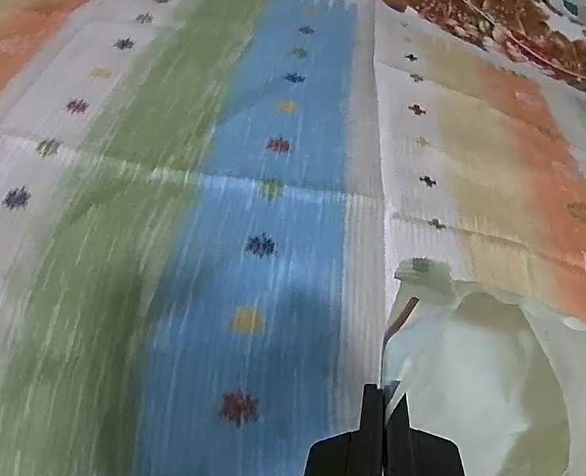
- Guess how far the point at x=572, y=284 is from the lens. In millimeters, please.
- 395 mm
- Q: distance between the point at x=572, y=284 and the point at x=475, y=80? In millimeters, please.
- 336 mm
- What's the distance between the point at x=518, y=417 and the point at x=37, y=285? In millimeters, please.
- 285 mm
- Depth reading at the point at x=301, y=88? In millimeters, please.
- 490 mm
- Please tell me the depth of the point at x=566, y=439 as seen from the camera. In millimeters, please.
- 111 mm
- the camera and the point at x=252, y=39 more than 1000 mm apart? Answer yes or no.
- no
- distance camera the point at x=518, y=417
In millimeters, please.
- 118 mm
